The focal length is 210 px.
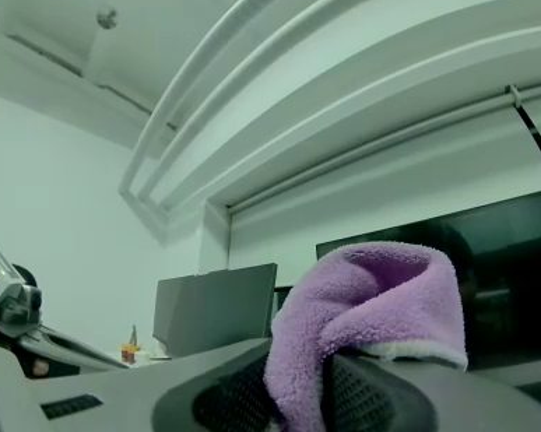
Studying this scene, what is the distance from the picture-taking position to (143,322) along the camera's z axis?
62.39 inches

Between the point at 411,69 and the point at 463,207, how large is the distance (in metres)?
0.589

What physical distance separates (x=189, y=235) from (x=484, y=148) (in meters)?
1.815

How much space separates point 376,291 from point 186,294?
0.871 meters

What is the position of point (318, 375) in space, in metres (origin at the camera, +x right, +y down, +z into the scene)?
(0.020, 0.074, 0.081)

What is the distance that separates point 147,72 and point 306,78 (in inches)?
88.07

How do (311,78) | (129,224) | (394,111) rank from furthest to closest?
(129,224) → (311,78) → (394,111)

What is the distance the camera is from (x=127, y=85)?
223.4 cm

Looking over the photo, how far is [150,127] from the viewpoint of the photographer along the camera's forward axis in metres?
1.206

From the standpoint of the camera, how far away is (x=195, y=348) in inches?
24.69

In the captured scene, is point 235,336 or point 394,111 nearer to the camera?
point 235,336

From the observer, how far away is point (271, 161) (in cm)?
113.9

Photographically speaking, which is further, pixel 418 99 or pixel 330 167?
pixel 330 167

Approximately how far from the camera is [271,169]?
120.5 cm

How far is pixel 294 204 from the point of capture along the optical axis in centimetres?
120.0

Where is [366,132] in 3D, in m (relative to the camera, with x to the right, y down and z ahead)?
(0.434, -0.395, 0.885)

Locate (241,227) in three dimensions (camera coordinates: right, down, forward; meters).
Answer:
(-0.210, 0.079, 1.510)

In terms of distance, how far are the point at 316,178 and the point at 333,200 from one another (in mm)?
190

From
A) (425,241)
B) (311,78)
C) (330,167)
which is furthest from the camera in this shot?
(330,167)

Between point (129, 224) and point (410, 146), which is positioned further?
point (129, 224)

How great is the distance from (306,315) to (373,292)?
3.7 cm

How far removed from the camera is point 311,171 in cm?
112.8

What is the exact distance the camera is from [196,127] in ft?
3.985
